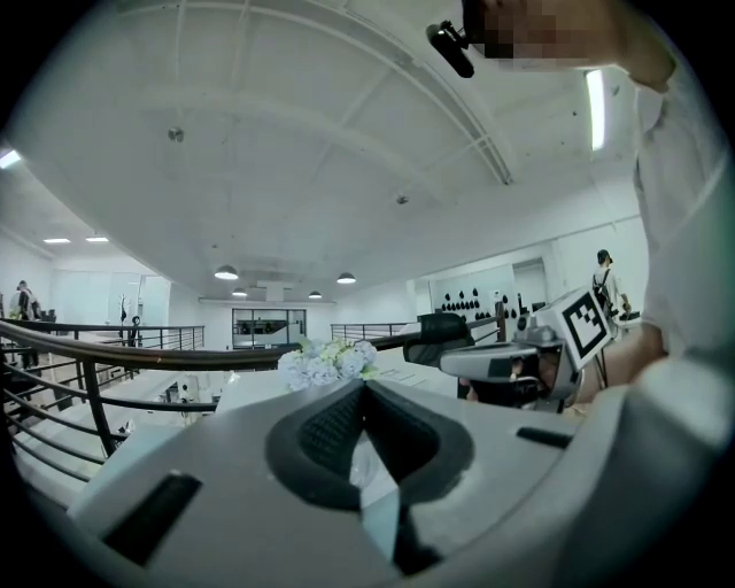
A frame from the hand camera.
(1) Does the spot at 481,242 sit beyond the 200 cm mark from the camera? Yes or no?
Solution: Yes.
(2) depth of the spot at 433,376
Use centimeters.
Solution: The camera is 32.2 cm from the spot at 433,376.
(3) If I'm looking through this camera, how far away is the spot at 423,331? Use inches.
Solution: Depth: 38.0 in.
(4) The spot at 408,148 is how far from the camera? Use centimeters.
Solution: I'd say 207.0 cm.
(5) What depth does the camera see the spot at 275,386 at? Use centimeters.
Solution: 29.3 cm.
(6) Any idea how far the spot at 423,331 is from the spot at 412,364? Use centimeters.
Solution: Just about 58.2 cm.
